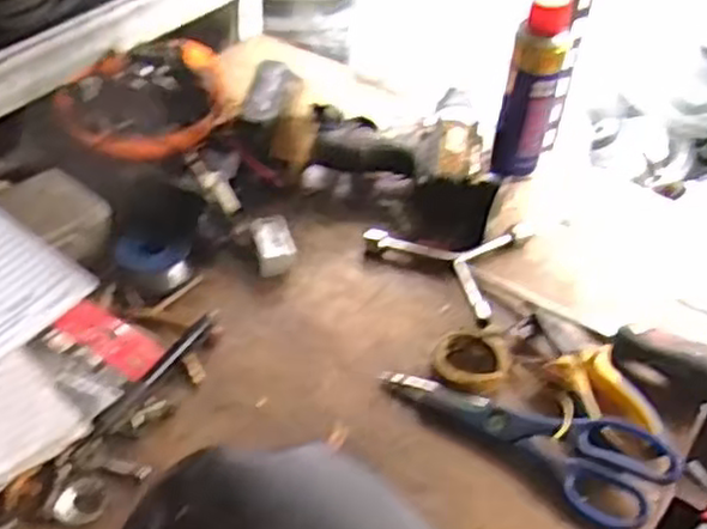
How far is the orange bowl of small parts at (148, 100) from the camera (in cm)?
76.0
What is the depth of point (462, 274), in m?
0.700
